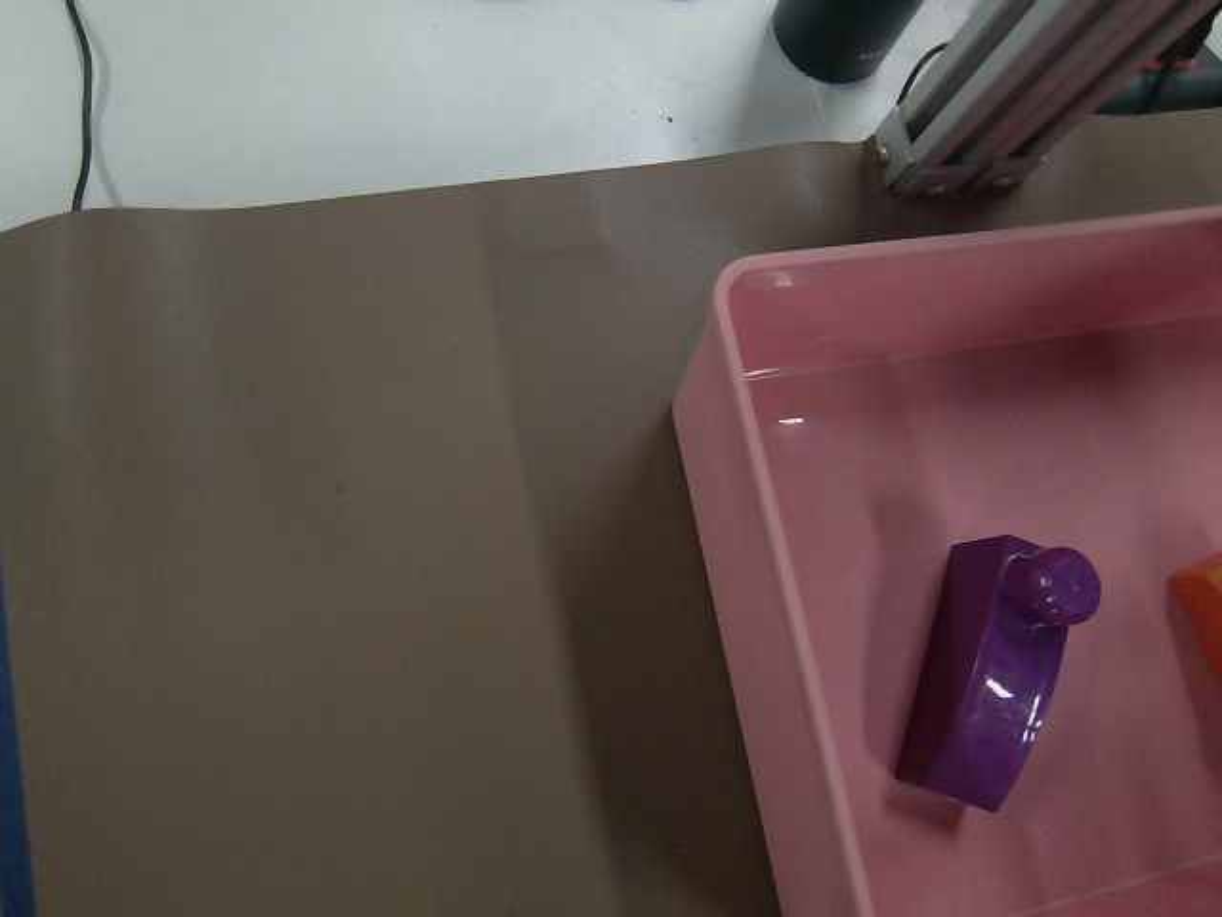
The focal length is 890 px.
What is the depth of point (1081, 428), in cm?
38.7
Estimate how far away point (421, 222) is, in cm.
36.3
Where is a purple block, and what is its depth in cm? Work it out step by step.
Location: (1012, 600)
Opposite edges: (968, 803), (1032, 545)
Size in pixels = √((1032 - 968)² + (803 - 545)²) = 266 px
Real size ≈ 9.7 cm
Distance from the camera = focal length × real size / size in pixels = 890 × 9.7 / 266 = 32.5 cm
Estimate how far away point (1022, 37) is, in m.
0.298
